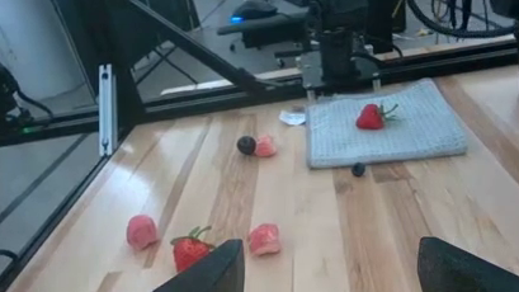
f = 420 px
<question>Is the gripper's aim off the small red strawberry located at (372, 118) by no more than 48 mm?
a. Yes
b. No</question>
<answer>b</answer>
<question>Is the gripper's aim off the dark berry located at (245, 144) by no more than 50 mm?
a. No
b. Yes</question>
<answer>a</answer>
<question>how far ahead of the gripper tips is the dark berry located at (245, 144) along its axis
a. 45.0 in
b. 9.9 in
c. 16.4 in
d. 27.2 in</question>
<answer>c</answer>
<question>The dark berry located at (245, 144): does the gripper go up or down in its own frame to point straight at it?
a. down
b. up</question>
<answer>a</answer>
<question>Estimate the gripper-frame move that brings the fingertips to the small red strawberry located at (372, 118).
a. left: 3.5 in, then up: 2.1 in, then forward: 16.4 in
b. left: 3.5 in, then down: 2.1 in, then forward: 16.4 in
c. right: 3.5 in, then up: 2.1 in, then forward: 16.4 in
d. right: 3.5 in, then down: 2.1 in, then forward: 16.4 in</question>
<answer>d</answer>
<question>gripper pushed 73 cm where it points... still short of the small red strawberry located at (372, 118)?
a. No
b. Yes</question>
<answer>a</answer>
